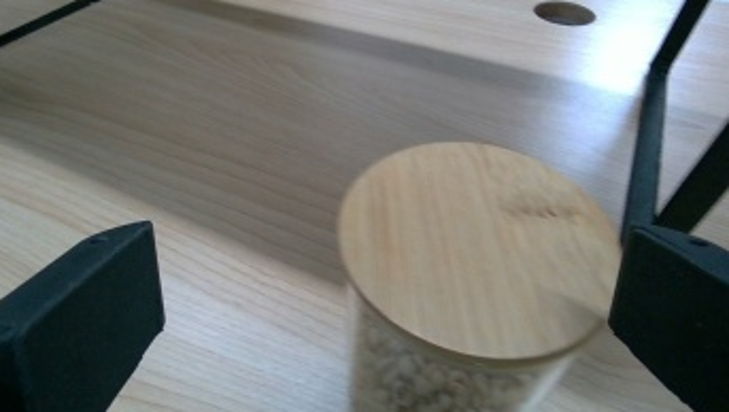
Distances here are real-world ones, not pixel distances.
The Euclidean distance from pixel column 258, row 139 to pixel column 266, row 321 measures 13cm.
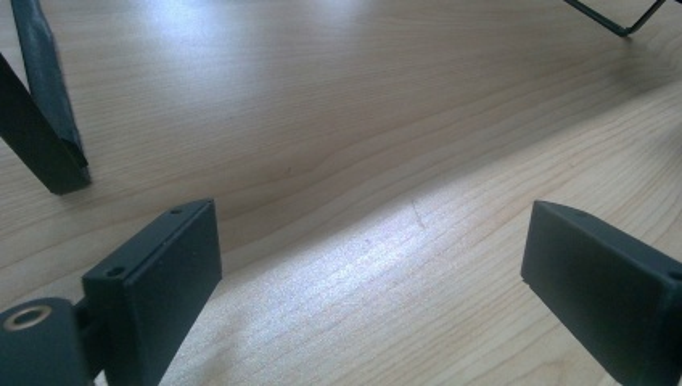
The Euclidean distance from pixel column 290, row 354 to pixel column 267, row 176 measures 8cm.
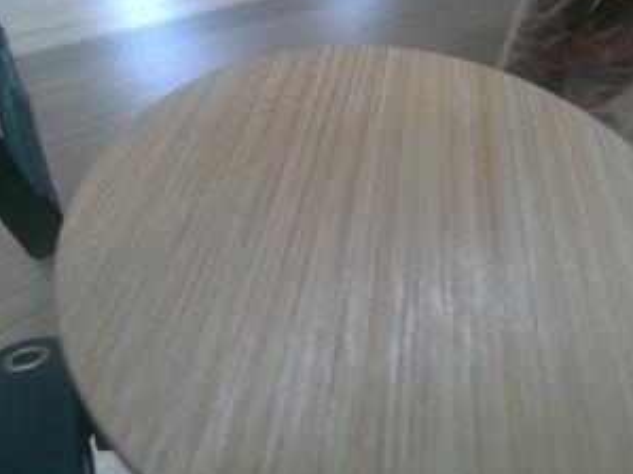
The Euclidean distance from pixel column 248, row 102 to pixel column 564, row 11 measures 14cm.
